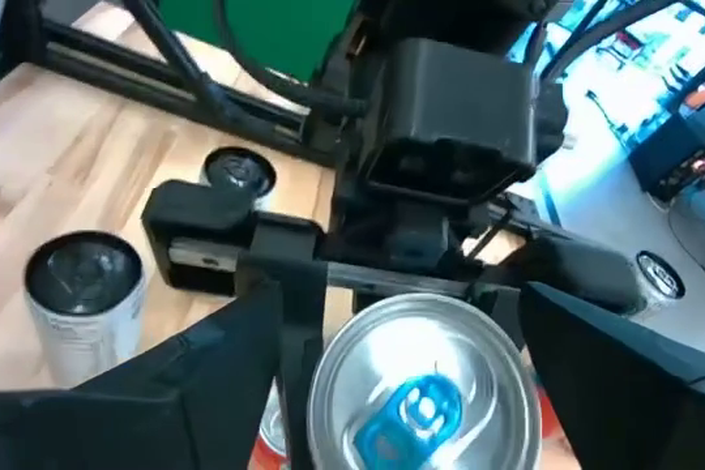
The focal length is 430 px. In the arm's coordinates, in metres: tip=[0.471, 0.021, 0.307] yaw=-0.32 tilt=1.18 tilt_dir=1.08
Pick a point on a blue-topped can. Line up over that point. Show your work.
Blue-topped can: pixel (422, 402)
Where the gripper would land: (413, 302)
Error right in the picture ≈ 0.001 m
Error up in the picture ≈ -0.025 m
Picture right, in the arm's axes = (cos(yaw), sin(yaw)) = (cos(-0.32), sin(-0.32)) = (0.949, -0.315)
Picture up, in the arm's axes = (-sin(yaw), cos(yaw)) = (0.315, 0.949)
Move = error right × picture right + error up × picture up = 0.001 × (0.949, -0.315) + (-0.025) × (0.315, 0.949) = (-0.007, -0.024) m
New position = tip + move = (0.471, 0.021) + (-0.007, -0.024) = (0.464, -0.003) m
Length of the move = √((-0.007)² + (-0.024)²) = 0.025 m
Lined up before the move (within 0.02 m)? 0.025 ≥ 0.02, so no
